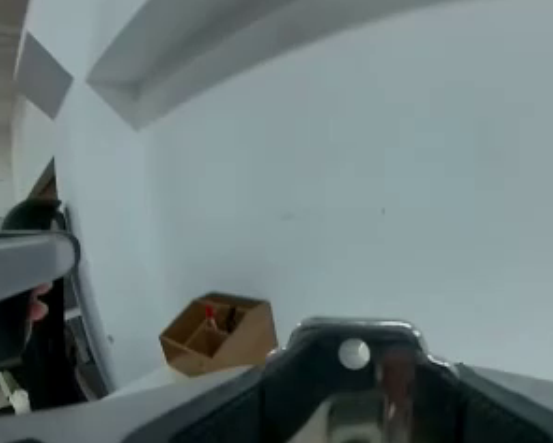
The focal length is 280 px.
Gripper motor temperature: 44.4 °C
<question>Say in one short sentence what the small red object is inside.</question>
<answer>The small red object is inside the open box with compartments.</answer>
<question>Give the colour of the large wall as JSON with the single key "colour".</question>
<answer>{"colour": "white"}</answer>
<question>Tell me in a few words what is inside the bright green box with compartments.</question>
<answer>The box is brown, not green; it holds a small red item and something dark.</answer>
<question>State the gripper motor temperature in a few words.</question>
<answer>44.4 °C</answer>
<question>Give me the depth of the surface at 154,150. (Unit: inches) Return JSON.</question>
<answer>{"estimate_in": 31.8}</answer>
